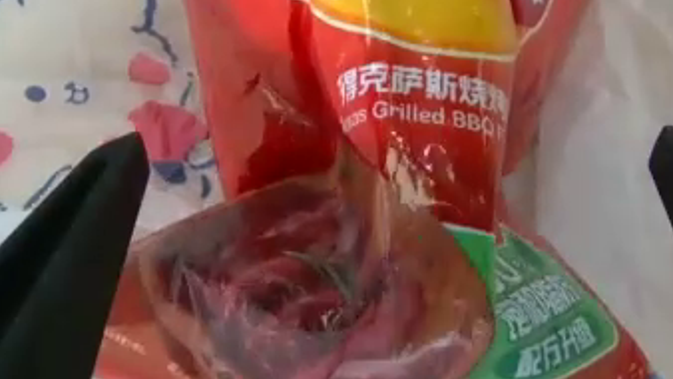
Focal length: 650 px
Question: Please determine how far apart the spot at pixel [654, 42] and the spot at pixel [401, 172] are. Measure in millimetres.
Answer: 136 millimetres

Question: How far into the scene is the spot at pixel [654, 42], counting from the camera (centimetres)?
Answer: 20.1 centimetres

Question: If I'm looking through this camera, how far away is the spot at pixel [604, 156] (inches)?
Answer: 7.5 inches

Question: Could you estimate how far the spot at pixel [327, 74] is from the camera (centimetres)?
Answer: 11.6 centimetres

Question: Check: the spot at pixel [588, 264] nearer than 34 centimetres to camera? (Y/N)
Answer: Y

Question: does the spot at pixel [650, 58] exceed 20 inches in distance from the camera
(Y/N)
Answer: N

